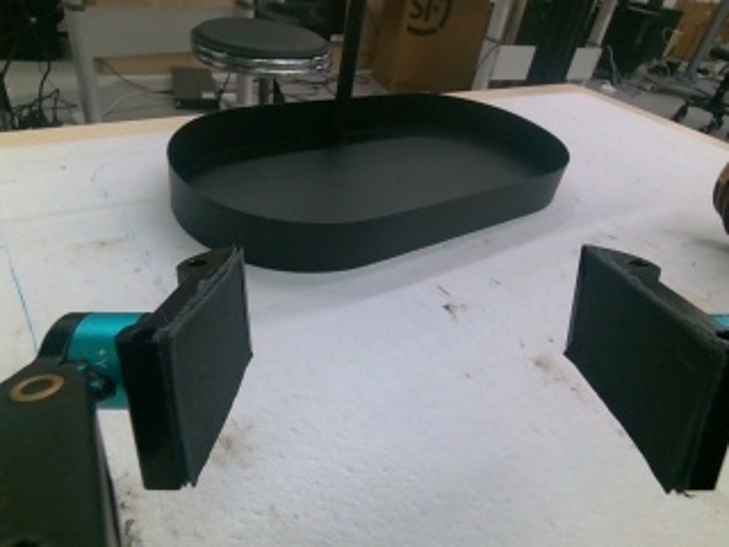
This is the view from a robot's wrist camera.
**Tell which is farther away: the surface at [121, 149] or the surface at [613, 42]. Tell me briefly.**
The surface at [613, 42] is the more distant one.

**what is distance of the surface at [233, 94] to the camera
Tell me briefly.**
Its depth is about 211.3 cm.

**How far from the surface at [121, 149] is the surface at [415, 479]? Tell me briefly.**
They're about 29.0 cm apart.

**Is the separation between the surface at [345, 513] and the camera under 10 cm?**
no

